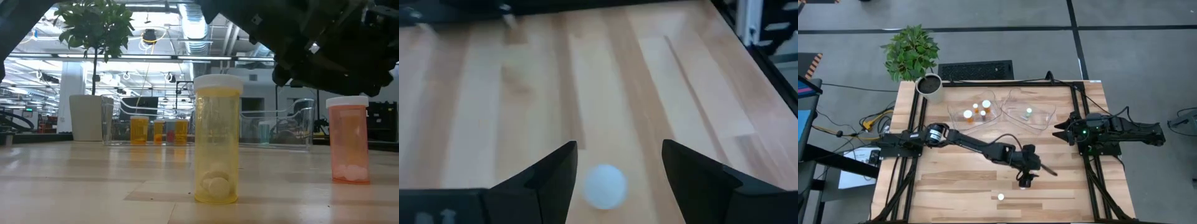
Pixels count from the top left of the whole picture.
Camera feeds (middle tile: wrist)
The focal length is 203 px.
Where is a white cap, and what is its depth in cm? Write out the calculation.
Pixel: (605, 185)
Edges: (605, 164), (605, 209)
Span in the image = 209 - 164 = 45 px
True span: about 2.6 cm
Depth = focal length * true span / span in the image = 203 * 2.6 / 45 = 11.7 cm
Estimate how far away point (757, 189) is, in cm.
5.5
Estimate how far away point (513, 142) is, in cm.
20.2
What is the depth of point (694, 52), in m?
0.268
